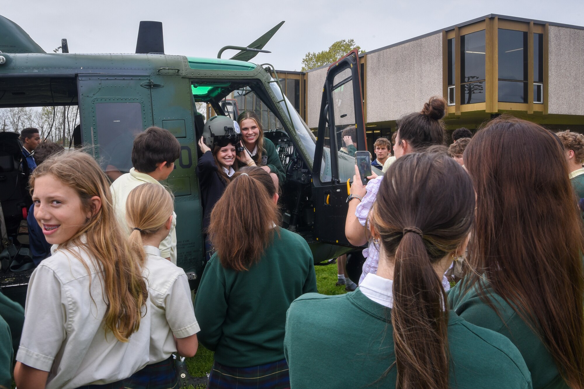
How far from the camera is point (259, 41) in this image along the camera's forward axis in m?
5.18

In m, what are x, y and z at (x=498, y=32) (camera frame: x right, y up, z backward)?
(7.69, 6.06, -16.25)

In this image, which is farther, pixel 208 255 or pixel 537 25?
pixel 537 25

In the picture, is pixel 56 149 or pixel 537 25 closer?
pixel 56 149

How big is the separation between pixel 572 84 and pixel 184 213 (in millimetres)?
18799

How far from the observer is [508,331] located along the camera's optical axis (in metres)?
1.26

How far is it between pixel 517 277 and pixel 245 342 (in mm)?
1355

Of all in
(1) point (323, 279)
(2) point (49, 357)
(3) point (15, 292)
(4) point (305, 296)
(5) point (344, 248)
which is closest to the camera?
(4) point (305, 296)

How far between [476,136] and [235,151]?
2884 millimetres

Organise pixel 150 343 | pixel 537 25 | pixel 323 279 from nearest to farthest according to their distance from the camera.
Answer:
pixel 150 343, pixel 323 279, pixel 537 25

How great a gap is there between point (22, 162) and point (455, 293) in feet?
16.4

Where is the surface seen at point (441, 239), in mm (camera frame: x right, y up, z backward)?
(366, -109, -1062)

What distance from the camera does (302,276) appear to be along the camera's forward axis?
7.41 feet

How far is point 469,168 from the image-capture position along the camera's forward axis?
1468mm

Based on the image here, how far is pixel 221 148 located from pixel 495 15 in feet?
52.3

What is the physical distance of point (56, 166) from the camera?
1.75 m

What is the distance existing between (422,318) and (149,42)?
4.36 metres

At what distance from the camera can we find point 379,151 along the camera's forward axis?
25.7 feet

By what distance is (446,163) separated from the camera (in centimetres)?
111

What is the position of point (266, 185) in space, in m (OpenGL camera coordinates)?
(-0.14, 0.05, -2.35)

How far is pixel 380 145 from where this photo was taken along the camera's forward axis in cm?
786

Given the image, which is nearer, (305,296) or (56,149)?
(305,296)

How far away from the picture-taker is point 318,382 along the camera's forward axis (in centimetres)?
110
